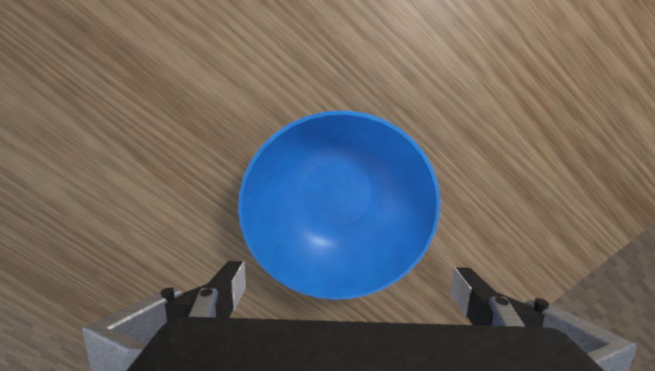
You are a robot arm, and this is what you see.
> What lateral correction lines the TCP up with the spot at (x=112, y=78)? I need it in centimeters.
20.6 centimeters left
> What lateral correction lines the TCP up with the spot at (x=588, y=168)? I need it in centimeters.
25.2 centimeters right
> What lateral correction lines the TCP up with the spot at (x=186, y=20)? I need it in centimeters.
13.3 centimeters left
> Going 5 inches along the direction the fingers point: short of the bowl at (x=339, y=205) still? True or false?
true
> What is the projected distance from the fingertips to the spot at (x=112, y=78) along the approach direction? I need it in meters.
about 0.147 meters
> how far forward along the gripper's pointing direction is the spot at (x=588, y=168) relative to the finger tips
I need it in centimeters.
about 16.6 centimeters
